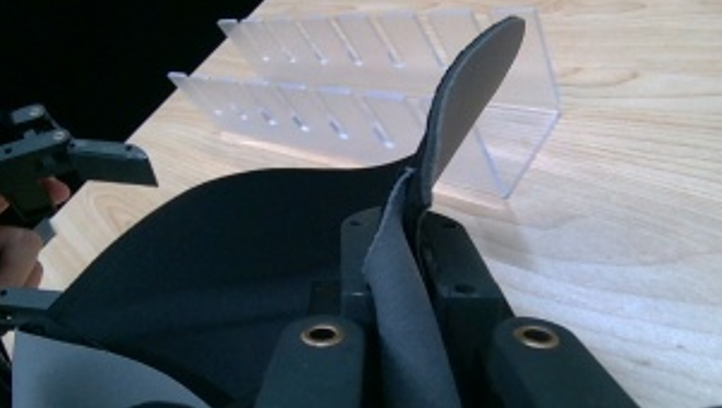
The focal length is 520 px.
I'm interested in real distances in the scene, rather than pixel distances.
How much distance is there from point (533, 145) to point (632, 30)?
98 millimetres

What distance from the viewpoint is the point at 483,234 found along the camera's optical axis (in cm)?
26.4

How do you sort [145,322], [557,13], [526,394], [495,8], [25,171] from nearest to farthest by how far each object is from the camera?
[526,394] < [145,322] < [25,171] < [557,13] < [495,8]

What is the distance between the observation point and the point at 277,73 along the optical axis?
460 mm

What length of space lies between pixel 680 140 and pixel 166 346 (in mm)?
240

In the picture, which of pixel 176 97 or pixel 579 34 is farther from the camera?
pixel 176 97

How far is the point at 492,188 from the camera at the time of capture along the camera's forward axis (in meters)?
0.271

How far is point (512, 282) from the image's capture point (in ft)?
0.786

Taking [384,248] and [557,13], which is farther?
[557,13]

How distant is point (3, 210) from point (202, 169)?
0.183 meters

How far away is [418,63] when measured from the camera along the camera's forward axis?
0.332 meters

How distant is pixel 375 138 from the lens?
303 millimetres

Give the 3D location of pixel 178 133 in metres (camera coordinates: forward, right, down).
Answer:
(0.515, -0.179, -0.069)

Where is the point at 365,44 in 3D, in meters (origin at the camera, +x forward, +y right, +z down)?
(0.349, 0.003, -0.104)

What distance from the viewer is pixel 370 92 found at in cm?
27.2

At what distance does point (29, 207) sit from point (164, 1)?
0.724 m

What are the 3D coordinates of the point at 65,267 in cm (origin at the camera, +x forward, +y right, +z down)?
(45.6, -26.2, 5.6)

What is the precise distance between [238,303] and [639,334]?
152mm

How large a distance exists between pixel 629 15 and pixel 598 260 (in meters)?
0.173

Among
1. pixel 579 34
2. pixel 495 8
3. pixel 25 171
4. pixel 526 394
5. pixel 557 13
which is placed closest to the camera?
pixel 526 394

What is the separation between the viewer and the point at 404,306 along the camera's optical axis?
83mm

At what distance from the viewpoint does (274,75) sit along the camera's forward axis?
465 millimetres

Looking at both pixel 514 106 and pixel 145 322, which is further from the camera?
pixel 514 106
